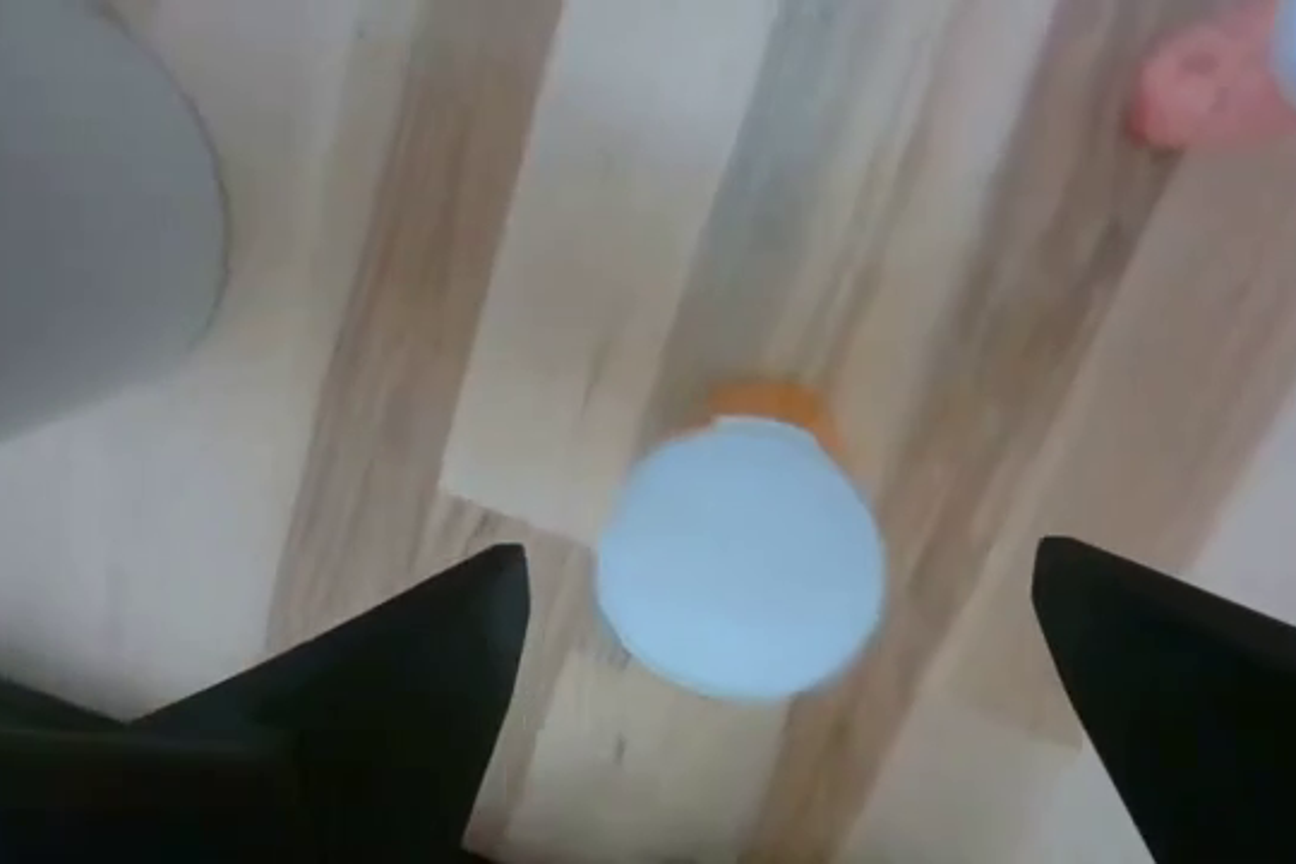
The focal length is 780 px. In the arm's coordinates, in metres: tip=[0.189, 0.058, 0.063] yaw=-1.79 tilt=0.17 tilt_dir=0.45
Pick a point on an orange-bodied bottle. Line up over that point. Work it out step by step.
Orange-bodied bottle: at (740, 558)
Going straight down, the gripper lands at: (777, 566)
Gap right in the picture ≈ -0.005 m
Gap up in the picture ≈ 0.001 m
Picture right, in the arm's axes = (cos(yaw), sin(yaw)) = (cos(-1.79), sin(-1.79)) = (-0.217, -0.976)
Picture up, in the arm's axes = (-sin(yaw), cos(yaw)) = (0.976, -0.217)
Move = gap right * picture right + gap up * picture up = -0.005 * (-0.217, -0.976) + 0.001 * (0.976, -0.217) = (0.002, 0.005) m
Goal = tip + move = (0.189, 0.058) + (0.002, 0.005) = (0.191, 0.063) m
Length of the move = sqrt(0.002^2 + 0.005^2) = 0.005 m
Lined up to begin with (within 0.02 m)? 0.005 < 0.02, so yes
